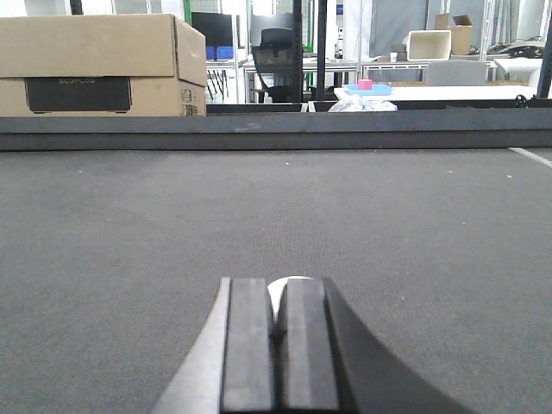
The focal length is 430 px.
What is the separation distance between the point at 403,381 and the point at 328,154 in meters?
0.83

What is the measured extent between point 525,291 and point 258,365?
1.287 feet

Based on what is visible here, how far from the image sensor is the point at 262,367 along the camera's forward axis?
0.275ft

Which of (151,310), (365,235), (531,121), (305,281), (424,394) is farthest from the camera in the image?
(531,121)

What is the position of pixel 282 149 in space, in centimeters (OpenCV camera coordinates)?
(1.6, -9.6, 93.9)

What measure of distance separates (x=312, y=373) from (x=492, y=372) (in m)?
0.28

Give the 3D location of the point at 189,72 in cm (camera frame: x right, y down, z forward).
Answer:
(-20.2, -28.5, 100.7)

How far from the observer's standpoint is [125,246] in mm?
517

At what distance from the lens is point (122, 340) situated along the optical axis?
1.142 feet

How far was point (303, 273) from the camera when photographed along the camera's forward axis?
0.44m

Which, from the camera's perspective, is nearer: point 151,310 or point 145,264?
point 151,310

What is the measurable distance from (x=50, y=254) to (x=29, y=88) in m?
0.61

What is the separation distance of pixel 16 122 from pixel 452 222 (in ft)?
2.99

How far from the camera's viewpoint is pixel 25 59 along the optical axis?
931mm

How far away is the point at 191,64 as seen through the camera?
101.7 centimetres

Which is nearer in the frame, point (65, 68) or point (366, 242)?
point (366, 242)

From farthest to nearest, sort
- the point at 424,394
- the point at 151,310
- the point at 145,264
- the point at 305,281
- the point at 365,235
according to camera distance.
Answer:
1. the point at 365,235
2. the point at 145,264
3. the point at 151,310
4. the point at 305,281
5. the point at 424,394

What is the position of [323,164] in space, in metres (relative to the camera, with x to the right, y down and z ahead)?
(0.094, -0.056, 0.828)

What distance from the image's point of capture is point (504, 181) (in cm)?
69.7

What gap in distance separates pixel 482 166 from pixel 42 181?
2.599 ft

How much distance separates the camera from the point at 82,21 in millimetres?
905

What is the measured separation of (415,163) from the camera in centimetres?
81.2

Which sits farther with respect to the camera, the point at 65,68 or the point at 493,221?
the point at 65,68
